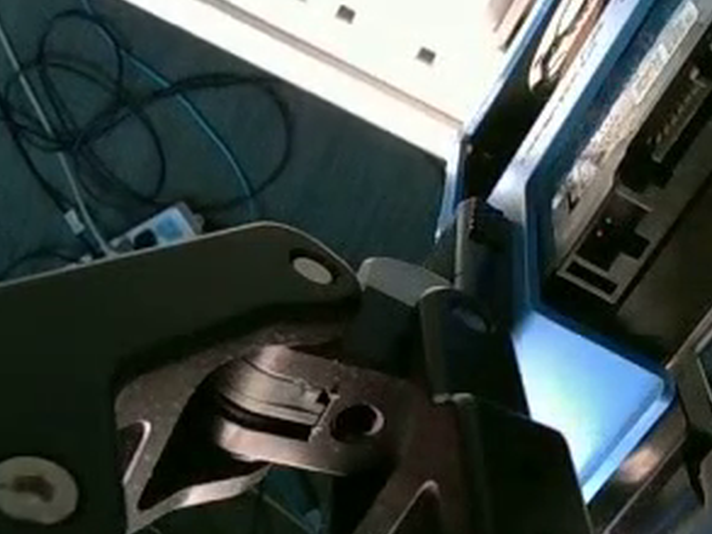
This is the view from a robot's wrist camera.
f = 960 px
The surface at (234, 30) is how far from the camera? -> 45.7 cm
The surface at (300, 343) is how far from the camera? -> 10.7 cm
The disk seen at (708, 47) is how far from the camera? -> 11.7 cm
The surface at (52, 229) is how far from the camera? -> 151.0 cm
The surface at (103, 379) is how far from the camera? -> 8.3 cm
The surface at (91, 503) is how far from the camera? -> 7.1 cm
